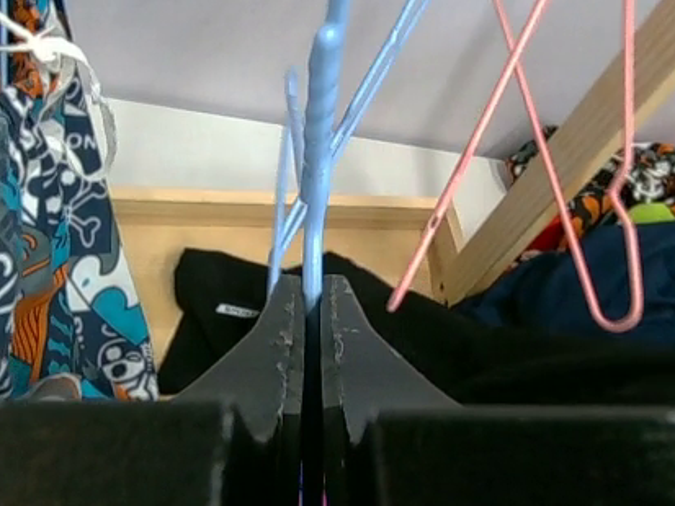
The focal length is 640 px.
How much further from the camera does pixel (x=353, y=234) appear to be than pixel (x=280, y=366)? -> Around 65cm
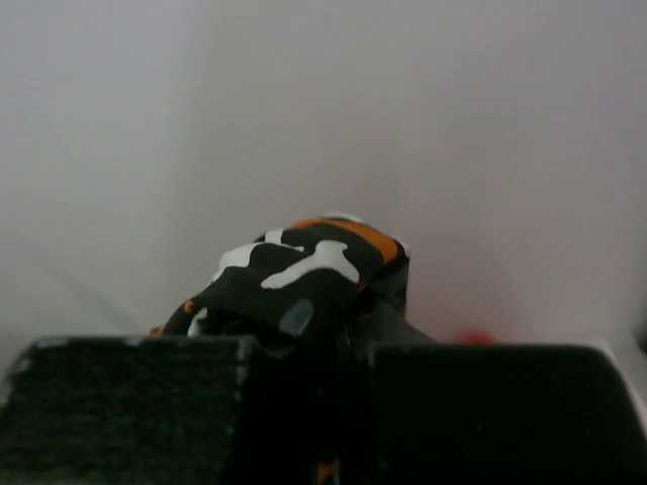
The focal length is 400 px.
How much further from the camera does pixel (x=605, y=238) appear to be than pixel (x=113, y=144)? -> Around 9cm
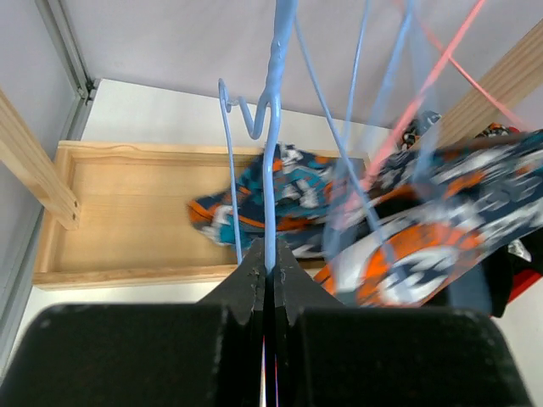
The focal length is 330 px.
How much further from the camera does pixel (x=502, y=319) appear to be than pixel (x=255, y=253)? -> Around 51cm
